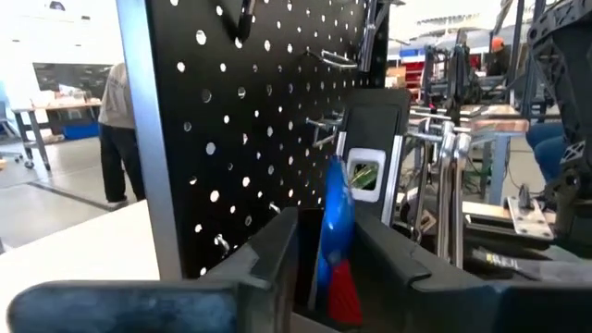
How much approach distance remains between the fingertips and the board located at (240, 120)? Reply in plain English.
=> The remaining forward travel before the fingers are even with the board located at (240, 120) is 6.5cm.
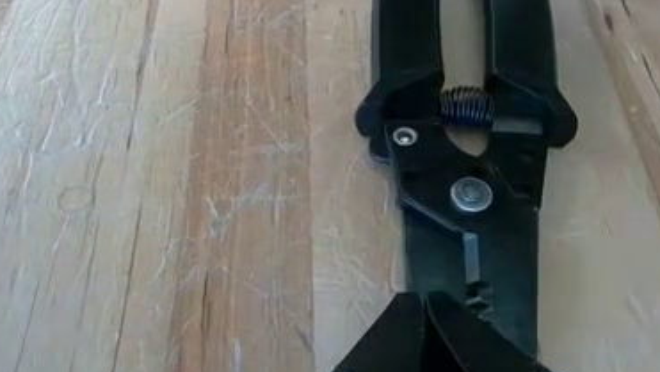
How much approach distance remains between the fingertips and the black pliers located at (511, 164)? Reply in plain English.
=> The remaining forward travel before the fingers are even with the black pliers located at (511, 164) is 4.2cm.
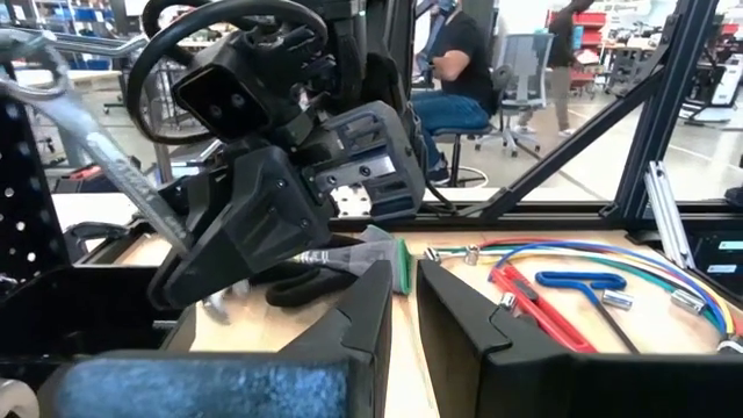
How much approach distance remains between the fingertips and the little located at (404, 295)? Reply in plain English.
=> The remaining forward travel before the fingers are even with the little located at (404, 295) is 26.6cm.
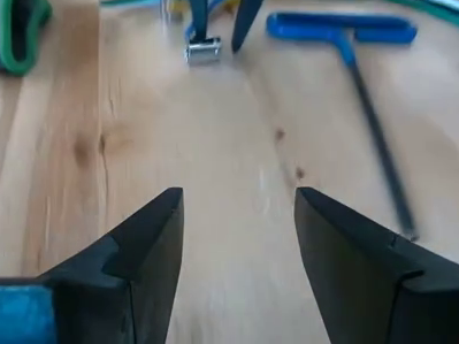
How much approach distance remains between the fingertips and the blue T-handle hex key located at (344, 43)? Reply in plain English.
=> The remaining forward travel before the fingers are even with the blue T-handle hex key located at (344, 43) is 15.4cm.
